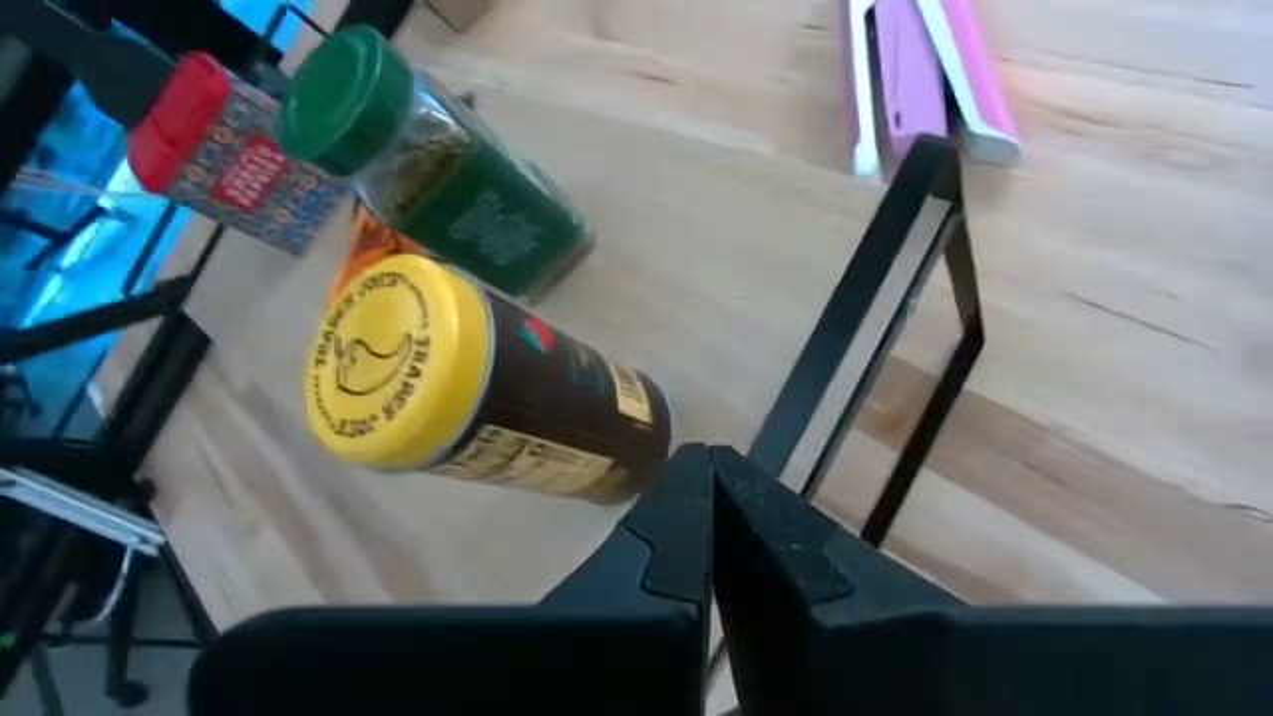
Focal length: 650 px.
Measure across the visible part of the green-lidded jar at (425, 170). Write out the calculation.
Real span ≈ 10.9 cm
Opposite edges: (300, 66), (555, 278)
Span in the image = √((555 − 300)² + (278 − 66)²) = 332 px
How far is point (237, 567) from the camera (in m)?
0.543
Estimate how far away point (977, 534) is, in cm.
29.9
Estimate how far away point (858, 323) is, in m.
0.173
